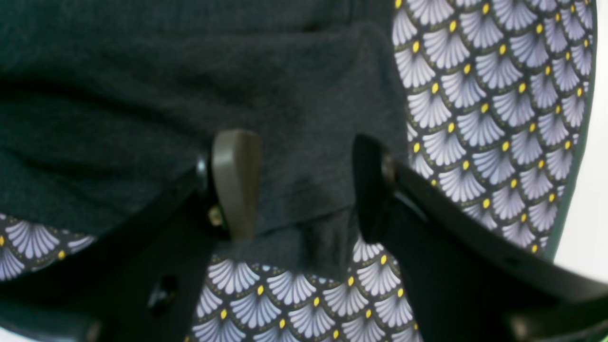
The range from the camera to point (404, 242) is 8 centimetres.
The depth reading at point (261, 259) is 16 centimetres.
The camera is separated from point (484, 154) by 18 centimetres.
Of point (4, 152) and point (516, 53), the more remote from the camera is point (516, 53).
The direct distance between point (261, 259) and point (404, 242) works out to 10 centimetres.
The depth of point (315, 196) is 16 centimetres.
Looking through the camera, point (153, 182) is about 14 centimetres away.
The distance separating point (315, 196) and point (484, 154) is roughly 12 centimetres.
